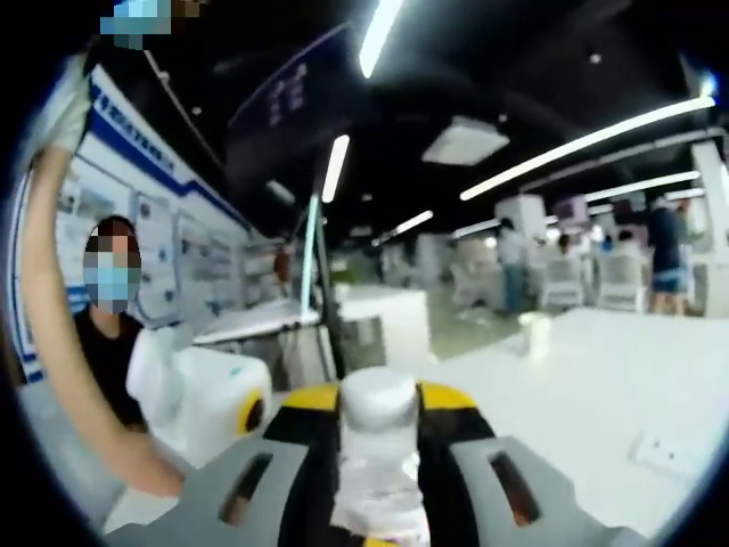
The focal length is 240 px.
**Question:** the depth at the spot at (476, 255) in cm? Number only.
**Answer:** 396.2

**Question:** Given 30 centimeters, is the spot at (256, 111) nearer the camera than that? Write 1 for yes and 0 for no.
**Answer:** 0

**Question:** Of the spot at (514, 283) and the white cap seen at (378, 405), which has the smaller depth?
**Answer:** white cap seen at (378, 405)

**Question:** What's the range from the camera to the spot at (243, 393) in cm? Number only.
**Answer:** 9.3

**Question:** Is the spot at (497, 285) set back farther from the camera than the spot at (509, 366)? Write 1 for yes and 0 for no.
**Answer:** 1

